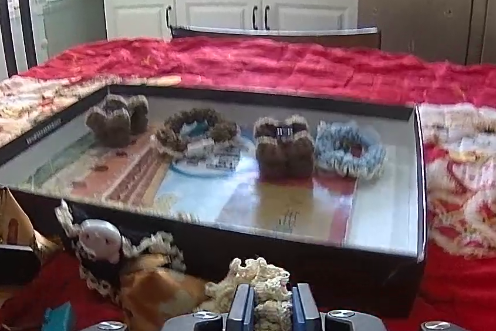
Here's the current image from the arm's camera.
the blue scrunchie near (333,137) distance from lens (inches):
13.8
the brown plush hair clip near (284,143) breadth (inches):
1.7
